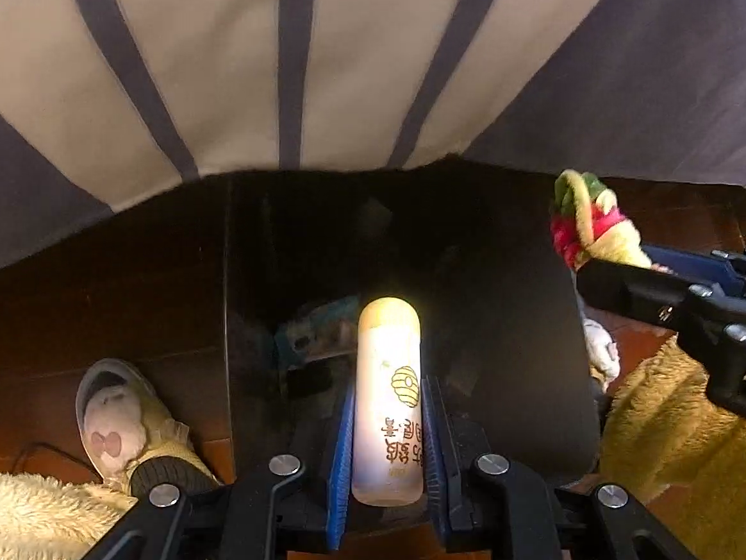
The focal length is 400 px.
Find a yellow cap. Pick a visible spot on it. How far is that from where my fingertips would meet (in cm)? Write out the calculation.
Where the fingertips would meet: at (391, 394), depth ≈ 13.1 cm
Yellow cap: at (389, 313), depth ≈ 12.6 cm
Ahead = object depth - fingertip depth = 12.6 - 13.1 = -0.5 cm
Right of the fingertips ≈ -0.1 cm
Down from the fingertips ≈ -2.8 cm
Total distance = sqrt(ahead^2 + right^2 + down^2) = sqrt((-0.5)^2 + (-0.1)^2 + (-2.8)^2) = 2.8 cm
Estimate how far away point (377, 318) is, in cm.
12.6
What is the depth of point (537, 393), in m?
0.205
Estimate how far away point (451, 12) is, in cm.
9.8
